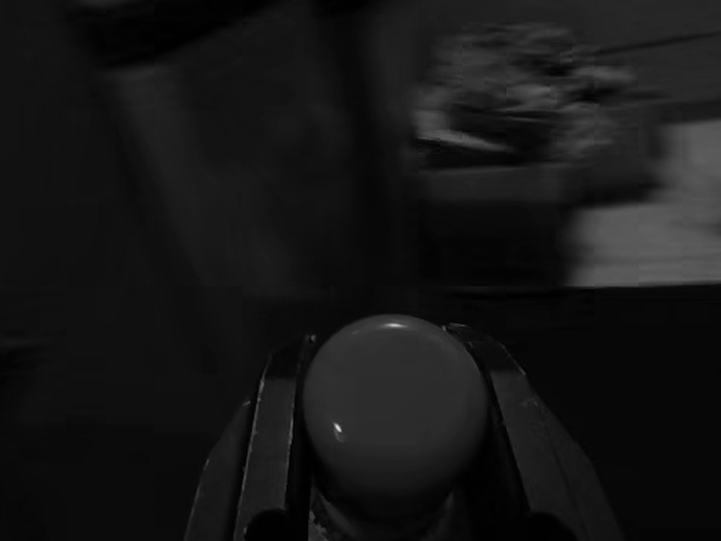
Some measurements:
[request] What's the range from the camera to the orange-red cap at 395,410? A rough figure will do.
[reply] Roughly 0.07 m.
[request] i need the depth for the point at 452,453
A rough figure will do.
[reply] Roughly 0.07 m.
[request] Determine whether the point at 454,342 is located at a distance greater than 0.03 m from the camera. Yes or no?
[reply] Yes.
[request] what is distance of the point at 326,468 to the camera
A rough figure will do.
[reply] Roughly 0.07 m.
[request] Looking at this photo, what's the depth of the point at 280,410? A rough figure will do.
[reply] Roughly 0.08 m.
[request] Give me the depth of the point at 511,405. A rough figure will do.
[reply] Roughly 0.08 m.
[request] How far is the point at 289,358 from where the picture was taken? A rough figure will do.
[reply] Roughly 0.09 m.
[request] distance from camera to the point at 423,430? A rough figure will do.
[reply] Roughly 0.07 m.
